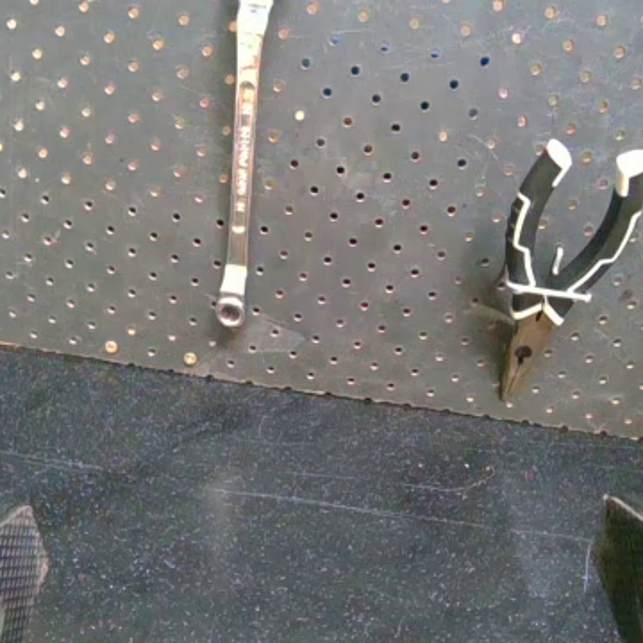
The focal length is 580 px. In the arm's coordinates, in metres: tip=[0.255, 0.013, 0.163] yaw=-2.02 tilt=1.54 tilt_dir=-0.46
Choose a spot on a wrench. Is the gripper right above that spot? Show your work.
Wrench: at (238, 170)
Spot straight below the gripper: below the picture
Offset right in the picture ≈ -0.051 m
Offset up in the picture ≈ 0.249 m
Picture right, in the arm's axes = (cos(yaw), sin(yaw)) = (cos(-2.02), sin(-2.02)) = (-0.434, -0.901)
Picture up, in the arm's axes = (-sin(yaw), cos(yaw)) = (0.901, -0.434)
Move = offset right × picture right + offset up × picture up = -0.051 × (-0.434, -0.901) + 0.249 × (0.901, -0.434) = (0.246, -0.062) m
New position = tip + move = (0.255, 0.013) + (0.246, -0.062) = (0.501, -0.049) m
Distance to move = √(0.246² + (-0.062)²) = 0.254 m
Lined up (within 0.02 m)? 0.254 ≥ 0.02, so no
